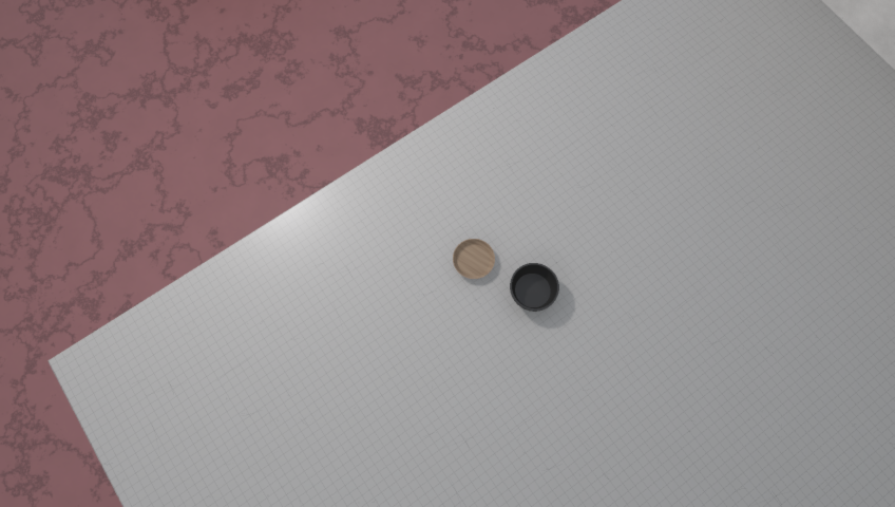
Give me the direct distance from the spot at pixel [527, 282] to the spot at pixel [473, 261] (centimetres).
7 centimeters.
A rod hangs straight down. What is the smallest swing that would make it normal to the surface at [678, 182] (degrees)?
0°.
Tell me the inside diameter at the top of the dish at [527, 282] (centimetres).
6 centimeters.
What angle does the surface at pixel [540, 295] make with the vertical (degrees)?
90°.
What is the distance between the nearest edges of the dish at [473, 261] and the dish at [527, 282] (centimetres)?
3 centimeters.
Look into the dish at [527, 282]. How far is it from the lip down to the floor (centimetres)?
2 centimeters.
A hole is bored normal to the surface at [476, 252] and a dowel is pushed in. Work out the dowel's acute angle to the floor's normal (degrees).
0°.
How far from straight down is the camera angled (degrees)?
18°.
